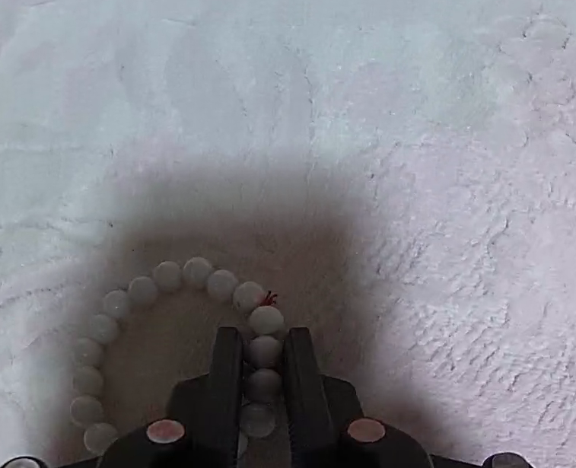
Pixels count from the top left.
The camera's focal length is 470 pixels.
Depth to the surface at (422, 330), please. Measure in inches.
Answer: 5.1 in, roughly.
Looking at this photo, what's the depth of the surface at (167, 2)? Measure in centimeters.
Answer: 26.7 cm from the camera.
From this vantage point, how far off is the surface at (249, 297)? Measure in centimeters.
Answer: The surface at (249, 297) sits about 13.8 cm away.
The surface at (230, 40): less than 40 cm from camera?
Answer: Yes
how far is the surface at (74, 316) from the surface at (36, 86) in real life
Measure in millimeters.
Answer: approx 172 mm
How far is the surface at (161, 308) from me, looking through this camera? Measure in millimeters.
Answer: It's 144 mm away.
